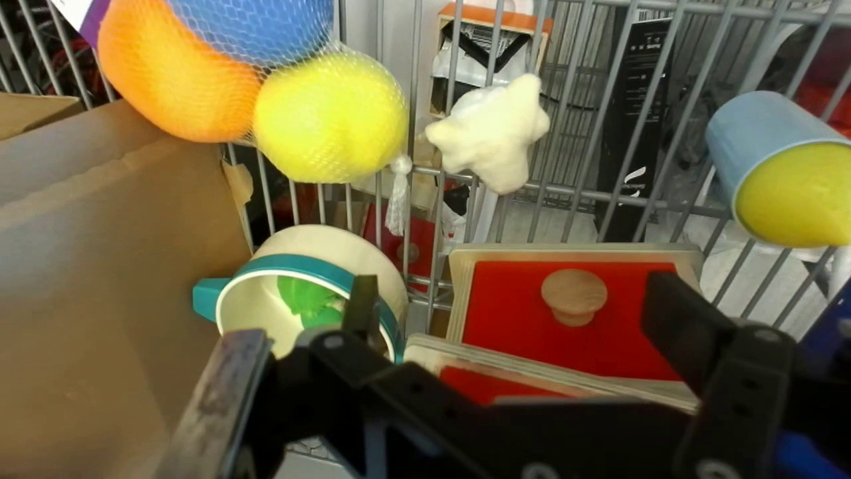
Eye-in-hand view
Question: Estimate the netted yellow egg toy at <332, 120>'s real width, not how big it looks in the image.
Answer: 0.08 m.

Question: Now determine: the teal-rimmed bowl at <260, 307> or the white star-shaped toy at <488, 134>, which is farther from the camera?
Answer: The teal-rimmed bowl.

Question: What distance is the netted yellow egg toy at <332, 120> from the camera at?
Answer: 0.23 m.

